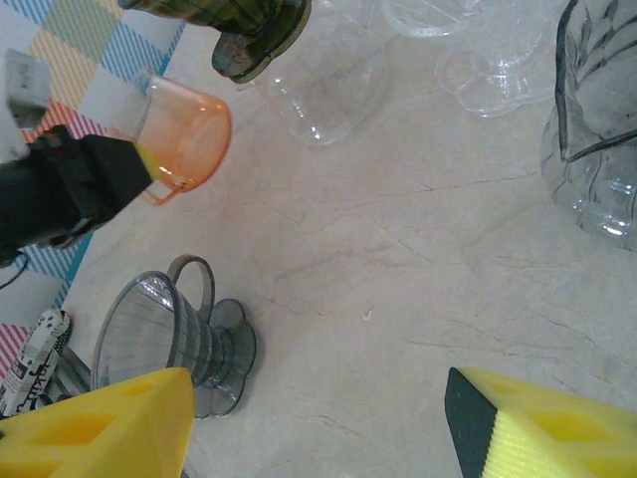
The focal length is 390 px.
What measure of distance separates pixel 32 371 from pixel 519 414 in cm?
59.6

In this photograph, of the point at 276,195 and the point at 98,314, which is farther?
the point at 98,314

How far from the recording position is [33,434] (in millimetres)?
63

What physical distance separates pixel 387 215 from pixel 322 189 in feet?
0.229

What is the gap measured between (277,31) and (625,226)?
0.716 ft

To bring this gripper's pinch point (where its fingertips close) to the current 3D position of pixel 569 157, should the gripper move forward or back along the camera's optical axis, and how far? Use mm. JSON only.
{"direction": "forward", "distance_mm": 36}

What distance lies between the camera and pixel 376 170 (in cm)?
29.2

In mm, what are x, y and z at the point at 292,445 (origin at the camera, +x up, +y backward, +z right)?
(-135, -256, -14)

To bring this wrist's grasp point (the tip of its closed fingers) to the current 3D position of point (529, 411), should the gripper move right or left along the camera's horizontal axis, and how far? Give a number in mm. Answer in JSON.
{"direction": "right", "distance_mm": 36}

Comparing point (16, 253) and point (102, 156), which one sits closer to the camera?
point (16, 253)

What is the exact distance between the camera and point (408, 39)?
0.317 metres

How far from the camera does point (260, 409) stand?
28.3 cm

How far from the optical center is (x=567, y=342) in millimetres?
183

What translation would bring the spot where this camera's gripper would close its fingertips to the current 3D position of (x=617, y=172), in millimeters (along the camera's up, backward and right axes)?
(60, -51, 112)

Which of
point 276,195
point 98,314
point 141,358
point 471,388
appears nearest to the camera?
point 471,388

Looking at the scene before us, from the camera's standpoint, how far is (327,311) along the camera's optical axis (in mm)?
276

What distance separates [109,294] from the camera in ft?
1.624

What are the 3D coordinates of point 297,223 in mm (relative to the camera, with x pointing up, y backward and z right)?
(14, -326, -14)

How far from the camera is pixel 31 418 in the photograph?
0.219 ft

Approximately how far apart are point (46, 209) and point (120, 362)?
0.125 m

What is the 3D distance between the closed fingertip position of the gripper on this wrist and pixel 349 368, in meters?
0.166

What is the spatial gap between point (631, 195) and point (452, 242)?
0.097 m

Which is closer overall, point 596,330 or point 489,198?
point 596,330

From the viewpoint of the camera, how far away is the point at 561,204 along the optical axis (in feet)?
0.616

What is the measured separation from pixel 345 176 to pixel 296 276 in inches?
3.45

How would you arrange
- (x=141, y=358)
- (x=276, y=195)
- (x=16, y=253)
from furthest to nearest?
(x=276, y=195) > (x=141, y=358) > (x=16, y=253)

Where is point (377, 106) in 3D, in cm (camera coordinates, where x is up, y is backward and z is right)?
(10.8, -31.3, 5.1)
